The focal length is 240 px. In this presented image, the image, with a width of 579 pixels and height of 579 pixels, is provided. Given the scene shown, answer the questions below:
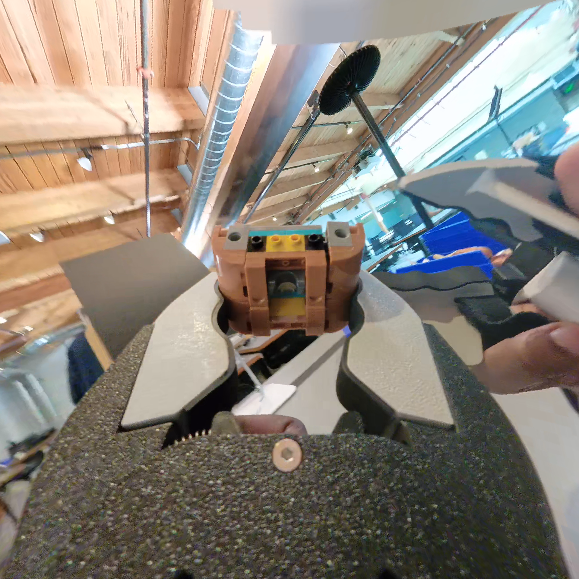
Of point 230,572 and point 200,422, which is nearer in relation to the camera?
point 230,572

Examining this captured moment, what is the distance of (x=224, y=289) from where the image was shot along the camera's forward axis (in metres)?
0.105

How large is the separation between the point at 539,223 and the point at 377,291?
7.6 cm

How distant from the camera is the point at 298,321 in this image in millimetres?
112

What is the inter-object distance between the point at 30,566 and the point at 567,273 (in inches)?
7.78

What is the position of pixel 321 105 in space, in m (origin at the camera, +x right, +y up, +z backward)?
(0.196, 1.132, -1.498)

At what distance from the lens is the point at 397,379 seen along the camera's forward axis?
2.72 inches

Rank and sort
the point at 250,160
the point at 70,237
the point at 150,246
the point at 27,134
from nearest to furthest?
the point at 150,246
the point at 27,134
the point at 250,160
the point at 70,237

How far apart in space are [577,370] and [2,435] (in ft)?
25.589

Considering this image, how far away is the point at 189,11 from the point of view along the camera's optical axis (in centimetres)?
205.3

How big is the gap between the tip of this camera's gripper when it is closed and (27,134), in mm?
2948

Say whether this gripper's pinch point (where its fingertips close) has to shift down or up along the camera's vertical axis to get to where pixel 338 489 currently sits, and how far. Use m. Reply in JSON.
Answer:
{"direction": "down", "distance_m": 0.046}

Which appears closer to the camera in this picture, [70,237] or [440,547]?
[440,547]

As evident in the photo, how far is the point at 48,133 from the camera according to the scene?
1966mm

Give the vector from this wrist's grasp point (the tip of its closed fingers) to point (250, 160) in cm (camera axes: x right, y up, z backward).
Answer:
(-48.6, 159.4, -288.4)

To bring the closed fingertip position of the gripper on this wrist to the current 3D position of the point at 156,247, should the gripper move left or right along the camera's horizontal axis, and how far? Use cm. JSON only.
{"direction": "left", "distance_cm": 39.1}

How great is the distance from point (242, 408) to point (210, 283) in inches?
22.12

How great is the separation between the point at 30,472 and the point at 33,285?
290.4cm

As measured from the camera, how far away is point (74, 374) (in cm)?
128.7

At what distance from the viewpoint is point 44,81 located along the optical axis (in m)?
1.951

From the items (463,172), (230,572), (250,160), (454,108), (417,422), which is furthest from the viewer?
(454,108)

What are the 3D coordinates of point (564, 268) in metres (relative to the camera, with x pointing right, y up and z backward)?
(0.133, 0.010, -0.118)

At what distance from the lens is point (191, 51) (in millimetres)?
2355

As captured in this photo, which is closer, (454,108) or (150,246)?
(150,246)

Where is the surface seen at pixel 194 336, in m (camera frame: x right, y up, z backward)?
(-0.033, -0.016, -0.084)

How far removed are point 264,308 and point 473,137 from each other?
6.755 metres

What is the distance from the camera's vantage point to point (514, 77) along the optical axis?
4.324 metres
